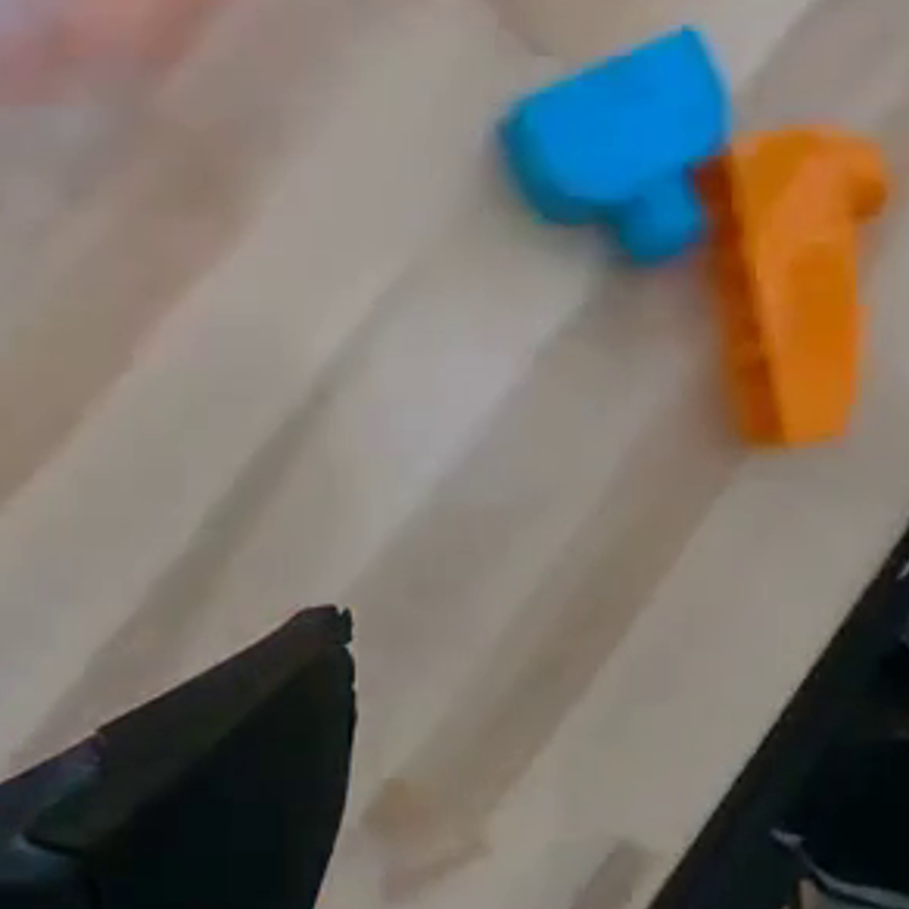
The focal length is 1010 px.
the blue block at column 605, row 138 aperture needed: 6.3 cm
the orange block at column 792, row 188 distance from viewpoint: 30.5 cm
